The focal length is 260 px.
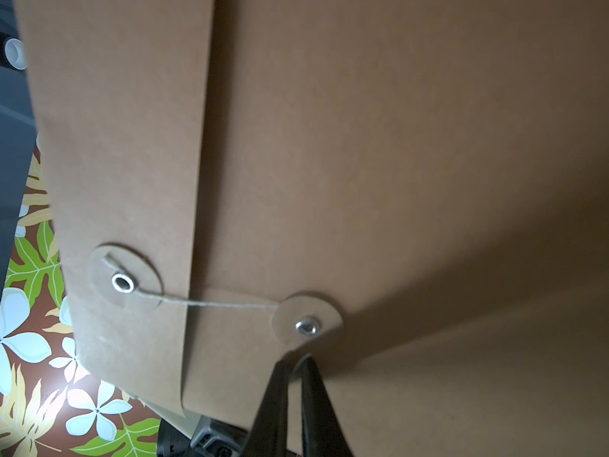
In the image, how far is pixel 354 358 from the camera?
86 millimetres

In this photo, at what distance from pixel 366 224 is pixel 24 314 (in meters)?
0.85

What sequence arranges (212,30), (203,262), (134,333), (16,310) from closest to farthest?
(212,30) < (203,262) < (134,333) < (16,310)

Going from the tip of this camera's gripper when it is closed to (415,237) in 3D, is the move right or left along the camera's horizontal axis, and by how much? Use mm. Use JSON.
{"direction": "right", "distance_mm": 30}

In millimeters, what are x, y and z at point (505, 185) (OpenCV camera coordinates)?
(39, -8, 52)

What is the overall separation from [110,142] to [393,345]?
0.310ft

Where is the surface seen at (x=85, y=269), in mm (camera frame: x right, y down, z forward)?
(-75, 13, 84)

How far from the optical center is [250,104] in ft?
0.17

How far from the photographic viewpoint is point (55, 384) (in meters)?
0.57

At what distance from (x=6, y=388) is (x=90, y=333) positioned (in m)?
0.81

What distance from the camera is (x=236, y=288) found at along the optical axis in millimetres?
79

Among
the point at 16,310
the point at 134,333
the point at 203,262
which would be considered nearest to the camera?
the point at 203,262

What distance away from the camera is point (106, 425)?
58.8 cm

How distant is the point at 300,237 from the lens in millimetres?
67

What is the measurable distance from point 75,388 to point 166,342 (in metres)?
0.75

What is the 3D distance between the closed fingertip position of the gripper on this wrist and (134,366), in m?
0.07

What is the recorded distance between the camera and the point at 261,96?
0.162 feet

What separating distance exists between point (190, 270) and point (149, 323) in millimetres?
34

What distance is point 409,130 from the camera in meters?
0.05

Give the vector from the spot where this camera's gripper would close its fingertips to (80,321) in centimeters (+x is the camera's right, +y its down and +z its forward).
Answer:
(-8.7, -1.5, 0.4)

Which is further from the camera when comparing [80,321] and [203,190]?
[80,321]

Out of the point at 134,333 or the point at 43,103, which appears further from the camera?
the point at 134,333

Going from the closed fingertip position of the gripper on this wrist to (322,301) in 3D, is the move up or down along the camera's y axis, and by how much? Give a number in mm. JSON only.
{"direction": "up", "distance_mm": 30}

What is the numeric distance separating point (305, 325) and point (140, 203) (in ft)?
0.19

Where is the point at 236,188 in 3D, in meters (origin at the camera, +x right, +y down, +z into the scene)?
(-0.017, -0.009, 0.061)

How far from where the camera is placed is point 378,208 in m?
0.06

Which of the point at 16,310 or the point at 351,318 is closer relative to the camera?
the point at 351,318
